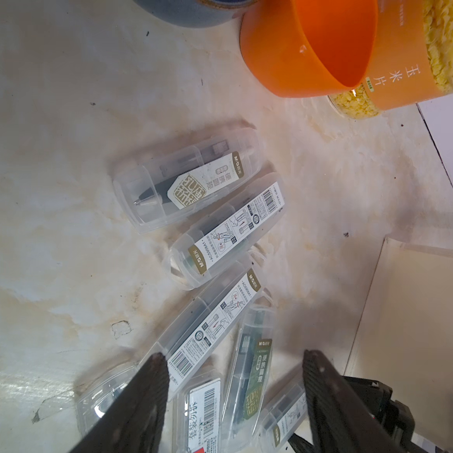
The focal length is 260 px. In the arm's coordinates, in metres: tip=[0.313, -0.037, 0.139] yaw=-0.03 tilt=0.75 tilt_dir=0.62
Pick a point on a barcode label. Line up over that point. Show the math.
Barcode label: pixel (267, 194)
Going straight down, the gripper lands at: (133, 289)
Gap right in the picture ≈ 0.118 m
Gap up in the picture ≈ 0.070 m
Picture right, in the arm's axes = (cos(yaw), sin(yaw)) = (cos(-0.03), sin(-0.03)) = (1.000, -0.030)
Picture up, in the arm's axes = (-sin(yaw), cos(yaw)) = (0.030, 1.000)
Move = gap right × picture right + gap up × picture up = 0.118 × (1.000, -0.030) + 0.070 × (0.030, 1.000) = (0.120, 0.066) m
New position = tip + move = (0.313, -0.037) + (0.120, 0.066) = (0.433, 0.029) m
Distance to move = √(0.120² + 0.066²) = 0.137 m
Lined up before the move (within 0.02 m)? 0.137 ≥ 0.02, so no
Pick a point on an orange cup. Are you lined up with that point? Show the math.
Orange cup: pixel (305, 41)
Going straight down, the gripper lands at: (133, 289)
Gap right in the picture ≈ 0.097 m
Gap up in the picture ≈ 0.166 m
Picture right, in the arm's axes = (cos(yaw), sin(yaw)) = (cos(-0.03), sin(-0.03)) = (1.000, -0.030)
Picture up, in the arm's axes = (-sin(yaw), cos(yaw)) = (0.030, 1.000)
Move = gap right × picture right + gap up × picture up = 0.097 × (1.000, -0.030) + 0.166 × (0.030, 1.000) = (0.102, 0.163) m
New position = tip + move = (0.313, -0.037) + (0.102, 0.163) = (0.415, 0.126) m
Distance to move = √(0.102² + 0.163²) = 0.192 m
Lined up (within 0.02 m)? 0.192 ≥ 0.02, so no
